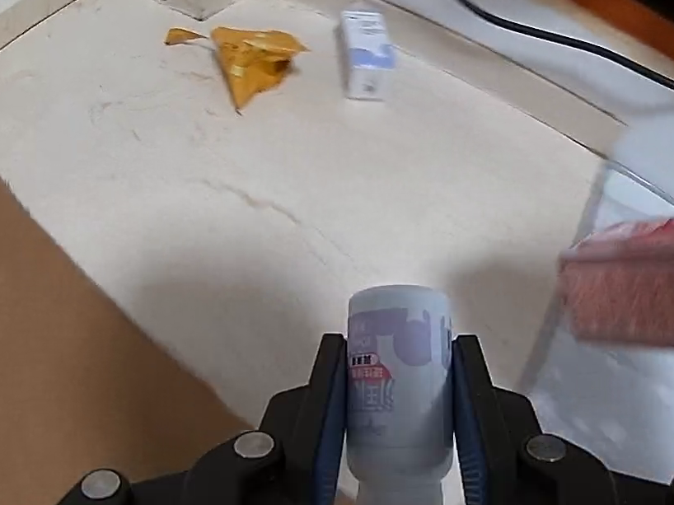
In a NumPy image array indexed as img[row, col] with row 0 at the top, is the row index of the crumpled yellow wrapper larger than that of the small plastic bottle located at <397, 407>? No.
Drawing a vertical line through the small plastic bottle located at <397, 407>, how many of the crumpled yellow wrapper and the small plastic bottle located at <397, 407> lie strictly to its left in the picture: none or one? One.
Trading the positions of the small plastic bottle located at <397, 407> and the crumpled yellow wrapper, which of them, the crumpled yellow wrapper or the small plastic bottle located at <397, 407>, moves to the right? The crumpled yellow wrapper.
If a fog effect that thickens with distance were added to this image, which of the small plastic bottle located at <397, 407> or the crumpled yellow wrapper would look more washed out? The crumpled yellow wrapper.
